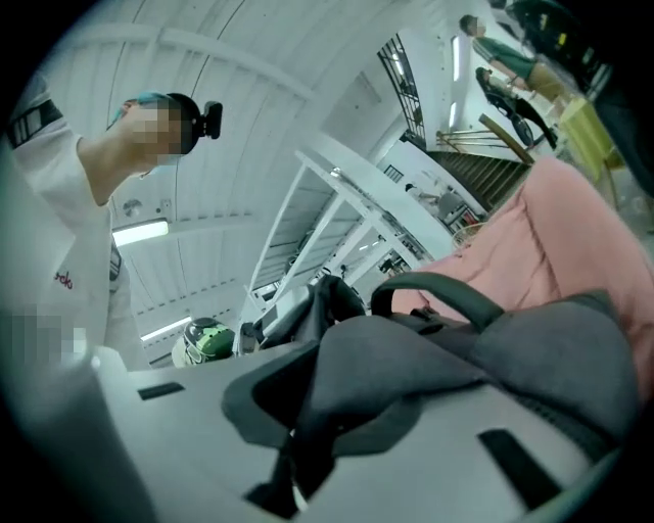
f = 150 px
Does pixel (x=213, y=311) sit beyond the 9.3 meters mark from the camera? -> nope
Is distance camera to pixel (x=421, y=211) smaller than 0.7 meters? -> nope
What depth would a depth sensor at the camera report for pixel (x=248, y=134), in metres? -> 1.34
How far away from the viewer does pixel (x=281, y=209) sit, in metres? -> 1.30
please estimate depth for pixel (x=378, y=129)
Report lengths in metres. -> 4.97
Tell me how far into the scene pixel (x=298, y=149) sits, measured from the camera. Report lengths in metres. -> 1.69
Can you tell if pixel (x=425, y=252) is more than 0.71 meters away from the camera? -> yep
